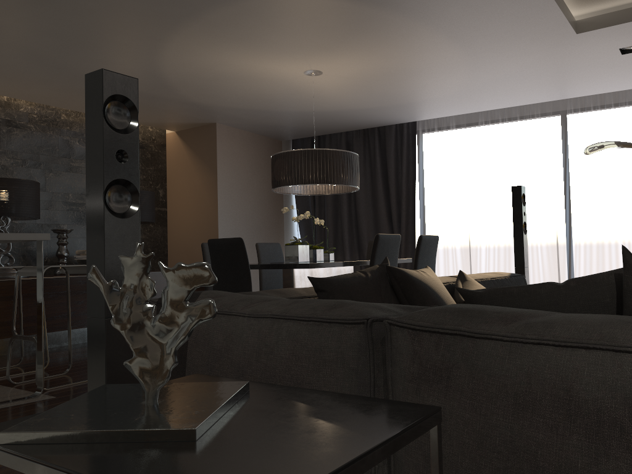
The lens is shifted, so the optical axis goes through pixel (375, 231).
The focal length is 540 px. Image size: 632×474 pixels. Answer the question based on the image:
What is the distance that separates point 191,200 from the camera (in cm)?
696

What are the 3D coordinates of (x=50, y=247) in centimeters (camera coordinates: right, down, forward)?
(-355, 18, 593)

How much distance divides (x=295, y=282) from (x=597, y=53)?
129 inches

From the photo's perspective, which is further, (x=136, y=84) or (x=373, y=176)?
(x=373, y=176)

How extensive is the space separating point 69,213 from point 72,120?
1069mm

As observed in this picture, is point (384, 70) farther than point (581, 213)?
No

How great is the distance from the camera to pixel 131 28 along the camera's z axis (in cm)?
393

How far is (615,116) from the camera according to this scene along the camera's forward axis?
6.38 metres

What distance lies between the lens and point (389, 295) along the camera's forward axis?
224 centimetres

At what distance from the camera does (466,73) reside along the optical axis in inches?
203

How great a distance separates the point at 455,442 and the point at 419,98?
530 cm

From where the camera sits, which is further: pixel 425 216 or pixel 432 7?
pixel 425 216

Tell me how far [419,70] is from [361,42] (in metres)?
0.86

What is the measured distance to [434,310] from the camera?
1149 millimetres

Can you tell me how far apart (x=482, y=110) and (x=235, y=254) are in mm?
3804

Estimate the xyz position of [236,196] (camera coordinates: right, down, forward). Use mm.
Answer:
(-1796, -453, 7018)

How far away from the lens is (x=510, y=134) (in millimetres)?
6925

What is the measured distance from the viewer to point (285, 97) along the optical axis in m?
5.75

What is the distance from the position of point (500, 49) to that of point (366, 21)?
4.22 feet

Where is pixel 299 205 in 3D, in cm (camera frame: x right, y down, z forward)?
(-115, -39, 813)

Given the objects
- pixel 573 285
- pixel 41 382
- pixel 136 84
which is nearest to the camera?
pixel 573 285

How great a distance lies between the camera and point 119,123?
1.32 metres

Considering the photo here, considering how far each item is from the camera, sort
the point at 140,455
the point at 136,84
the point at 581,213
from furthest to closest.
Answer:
the point at 581,213, the point at 136,84, the point at 140,455
